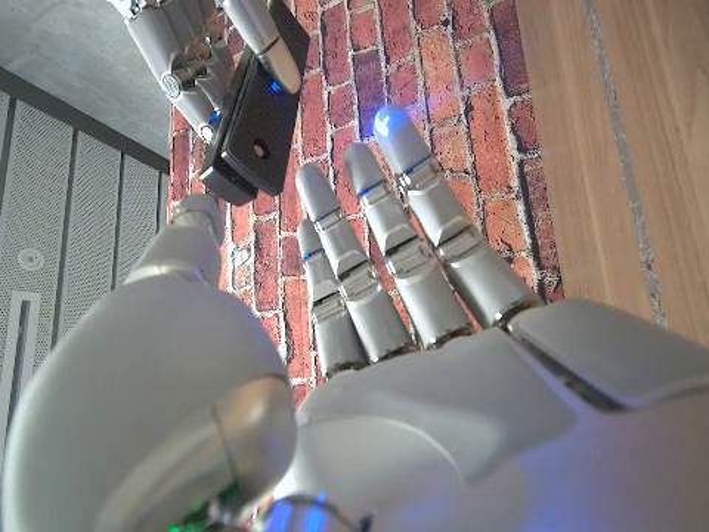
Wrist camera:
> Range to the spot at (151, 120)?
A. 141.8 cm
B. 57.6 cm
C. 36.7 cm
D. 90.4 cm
A
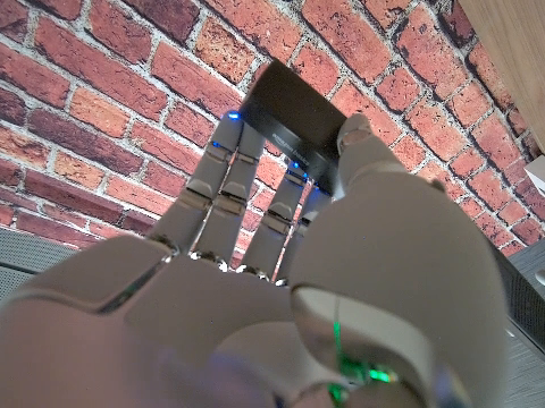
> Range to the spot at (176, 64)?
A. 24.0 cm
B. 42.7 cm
B
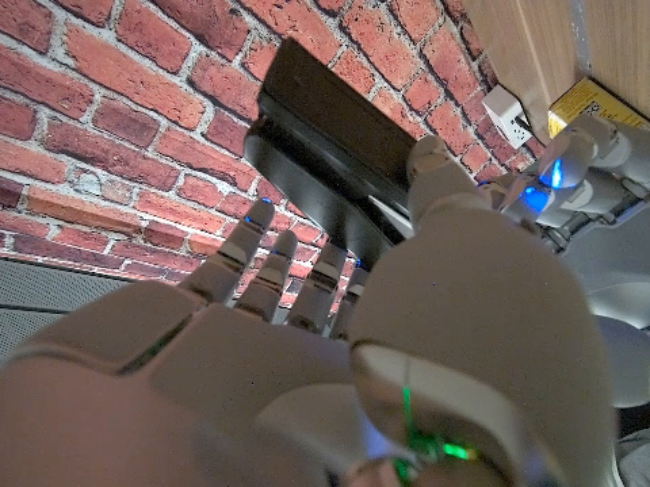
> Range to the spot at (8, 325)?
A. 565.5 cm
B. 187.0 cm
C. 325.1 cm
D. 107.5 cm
D
